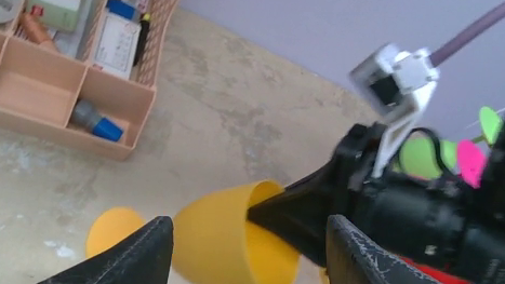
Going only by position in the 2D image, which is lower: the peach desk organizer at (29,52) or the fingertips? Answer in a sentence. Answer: The fingertips are lower in the 2D image.
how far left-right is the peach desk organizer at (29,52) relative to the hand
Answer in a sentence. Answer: It comes to 25.3 centimetres to the left.
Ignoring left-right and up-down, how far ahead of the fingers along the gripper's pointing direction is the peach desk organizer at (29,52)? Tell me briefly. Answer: 30.6 centimetres.
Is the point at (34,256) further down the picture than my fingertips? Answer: Yes.
